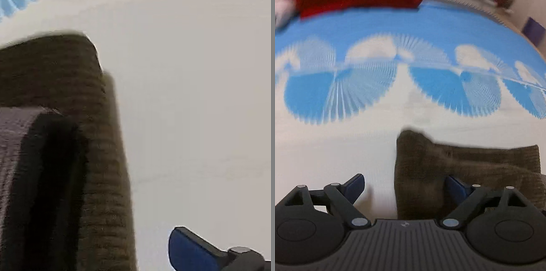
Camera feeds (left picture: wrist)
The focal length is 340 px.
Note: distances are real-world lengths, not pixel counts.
Point (x=40, y=5) and point (x=266, y=212) are 28.0 cm apart.
A string stretched from point (x=42, y=60) to point (x=160, y=57) would measure 10.2 cm.
The z-distance from the camera to point (x=192, y=128) is 24.3 cm.
Measured from the camera, point (x=40, y=5) is 32.5 cm away.
The estimated depth of point (x=202, y=195) from the camera is 21.9 cm.
From where the picture was taken, point (x=160, y=57) is about 27.7 cm away.
